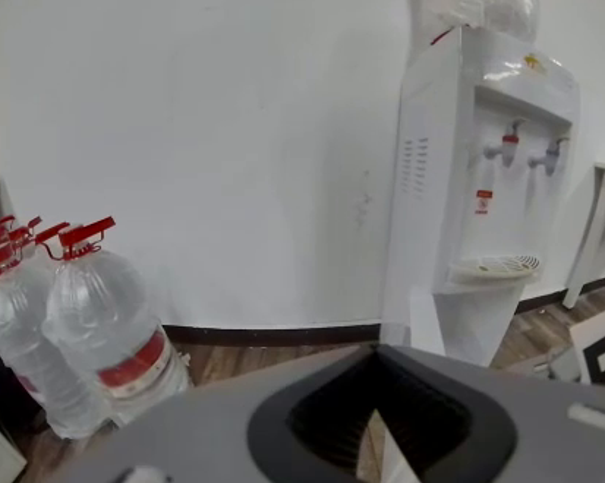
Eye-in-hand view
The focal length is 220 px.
Can you tell how far pixel (284, 347) is from the camera? Measure in centimeters. Tell me briefly. That's 73.7 cm.
How far apart, point to point, are pixel (544, 116) and pixel (339, 242)? Measure in centimeters. Tell me briefly. About 53.7 cm apart.
If you measured straight from pixel (317, 62) to pixel (284, 347) with a ruler, what would you get? Measure in centimeters. Tell me briefly. 84.2 cm
